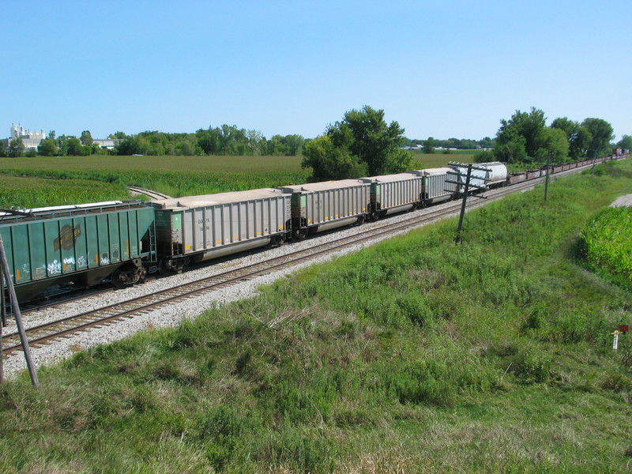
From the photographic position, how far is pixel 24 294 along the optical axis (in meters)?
16.1

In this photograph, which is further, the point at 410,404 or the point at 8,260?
the point at 8,260

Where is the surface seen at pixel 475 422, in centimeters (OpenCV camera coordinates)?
(282, 328, 931)

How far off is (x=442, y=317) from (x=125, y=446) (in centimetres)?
1017

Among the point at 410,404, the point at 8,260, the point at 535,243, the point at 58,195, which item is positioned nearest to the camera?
the point at 410,404

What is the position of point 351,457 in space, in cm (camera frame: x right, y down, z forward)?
(53, 323, 769)

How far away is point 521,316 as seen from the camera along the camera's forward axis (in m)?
16.1

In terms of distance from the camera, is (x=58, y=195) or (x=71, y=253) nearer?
(x=71, y=253)

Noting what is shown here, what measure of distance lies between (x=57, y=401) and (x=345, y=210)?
2487 centimetres

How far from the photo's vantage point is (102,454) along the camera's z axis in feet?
23.8

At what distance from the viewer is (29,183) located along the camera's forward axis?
71.2 m

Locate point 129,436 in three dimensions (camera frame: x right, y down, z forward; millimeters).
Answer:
(-2922, 3120, 8227)

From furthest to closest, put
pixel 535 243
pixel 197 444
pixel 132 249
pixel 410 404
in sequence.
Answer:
pixel 535 243 > pixel 132 249 > pixel 410 404 > pixel 197 444

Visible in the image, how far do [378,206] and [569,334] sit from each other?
22728 mm

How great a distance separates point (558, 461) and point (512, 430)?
1239 millimetres

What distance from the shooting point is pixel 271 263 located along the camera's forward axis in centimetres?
2350

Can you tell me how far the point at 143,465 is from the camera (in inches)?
269

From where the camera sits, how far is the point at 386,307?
15453 millimetres

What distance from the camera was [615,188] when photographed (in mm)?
66250

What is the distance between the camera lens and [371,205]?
36250 millimetres

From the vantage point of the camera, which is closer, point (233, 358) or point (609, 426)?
point (609, 426)

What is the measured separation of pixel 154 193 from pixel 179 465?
59283mm

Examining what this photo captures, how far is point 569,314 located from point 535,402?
20.3 ft
